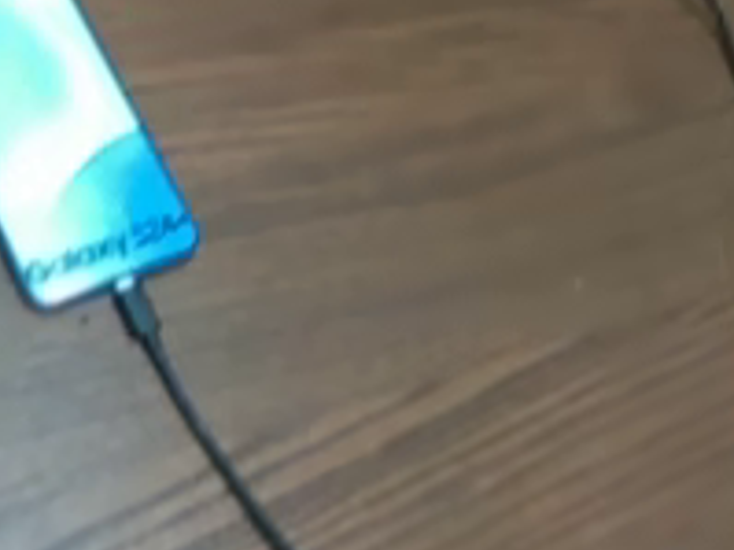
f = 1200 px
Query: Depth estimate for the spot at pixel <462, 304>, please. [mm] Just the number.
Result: 520
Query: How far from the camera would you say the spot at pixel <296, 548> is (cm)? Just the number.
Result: 44.5
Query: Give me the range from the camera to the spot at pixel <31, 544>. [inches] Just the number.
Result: 15.9
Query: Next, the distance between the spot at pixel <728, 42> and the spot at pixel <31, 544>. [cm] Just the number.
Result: 43.9
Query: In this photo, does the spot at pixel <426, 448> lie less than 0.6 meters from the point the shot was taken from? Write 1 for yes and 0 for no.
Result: 1
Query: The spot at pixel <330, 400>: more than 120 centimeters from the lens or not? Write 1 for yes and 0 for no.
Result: 0
